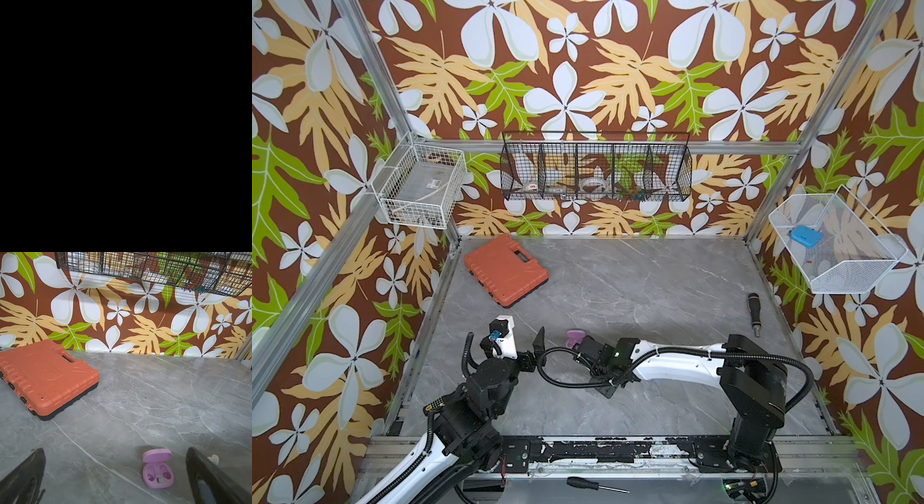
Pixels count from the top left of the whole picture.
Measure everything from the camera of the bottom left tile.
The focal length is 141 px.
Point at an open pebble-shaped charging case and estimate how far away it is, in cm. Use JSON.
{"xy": [157, 471], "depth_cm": 26.9}
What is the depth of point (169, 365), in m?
0.617
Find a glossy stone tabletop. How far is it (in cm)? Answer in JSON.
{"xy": [154, 394], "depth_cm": 46.5}
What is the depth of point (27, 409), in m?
0.357
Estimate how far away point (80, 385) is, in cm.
37.5
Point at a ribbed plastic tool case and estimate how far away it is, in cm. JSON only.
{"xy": [45, 380], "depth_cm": 36.1}
